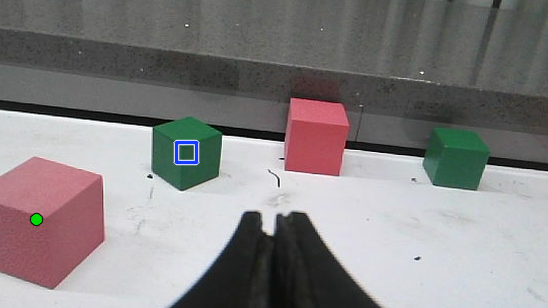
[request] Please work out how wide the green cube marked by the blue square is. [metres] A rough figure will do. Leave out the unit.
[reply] 0.07
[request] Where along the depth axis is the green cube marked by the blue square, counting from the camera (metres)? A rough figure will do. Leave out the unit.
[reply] 0.45
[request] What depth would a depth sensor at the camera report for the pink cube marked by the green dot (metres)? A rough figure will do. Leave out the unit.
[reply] 0.32
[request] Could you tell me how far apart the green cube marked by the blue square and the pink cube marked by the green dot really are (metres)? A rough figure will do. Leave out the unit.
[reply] 0.16
